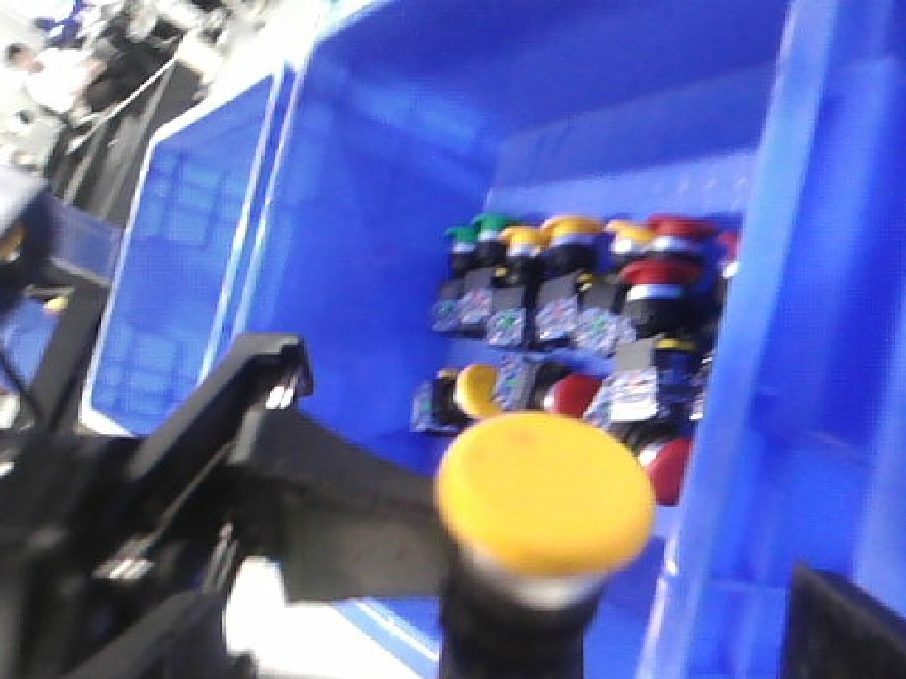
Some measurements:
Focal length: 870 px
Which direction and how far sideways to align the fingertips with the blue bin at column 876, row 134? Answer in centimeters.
10.0 right
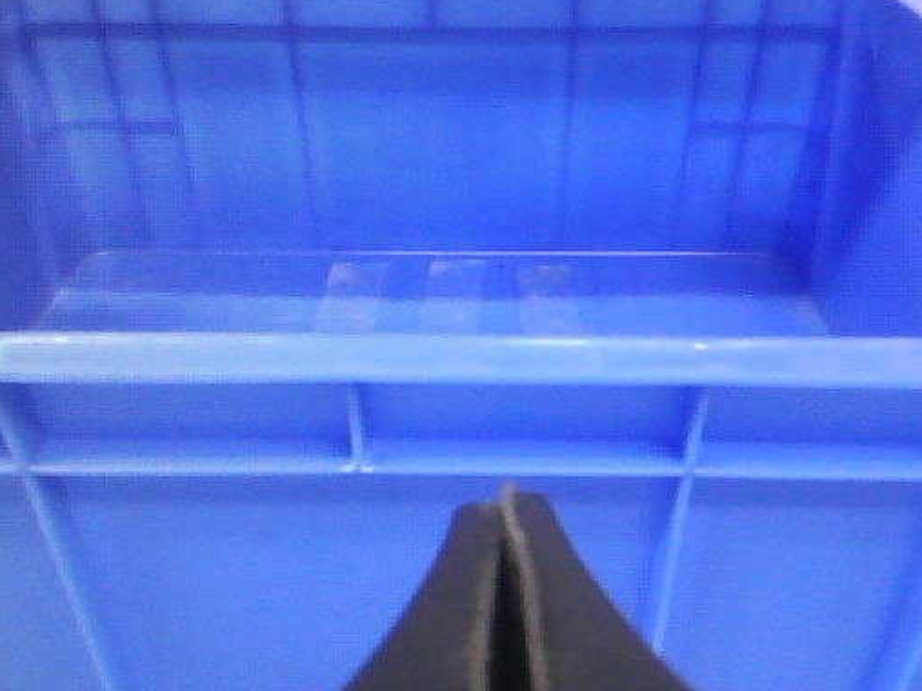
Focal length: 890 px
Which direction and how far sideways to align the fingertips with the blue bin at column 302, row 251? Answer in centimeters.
10.0 left
